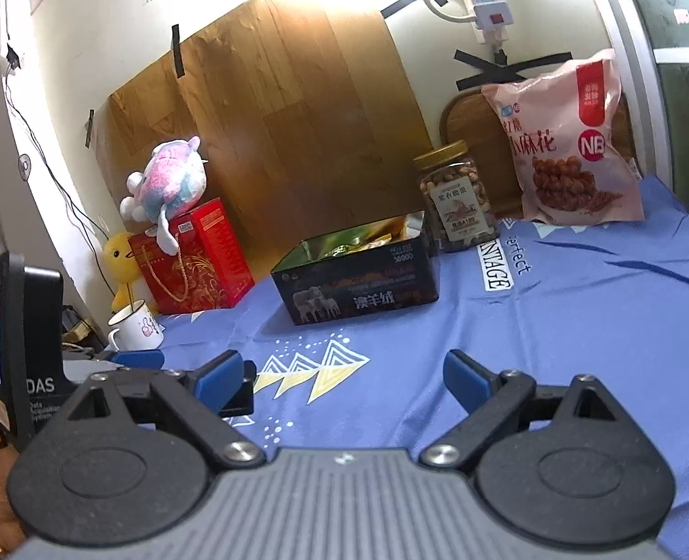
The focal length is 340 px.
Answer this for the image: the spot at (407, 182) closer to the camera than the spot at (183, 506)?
no
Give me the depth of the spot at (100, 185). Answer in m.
0.697 metres
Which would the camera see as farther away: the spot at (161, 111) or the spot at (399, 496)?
the spot at (161, 111)
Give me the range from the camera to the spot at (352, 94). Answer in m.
0.498 metres
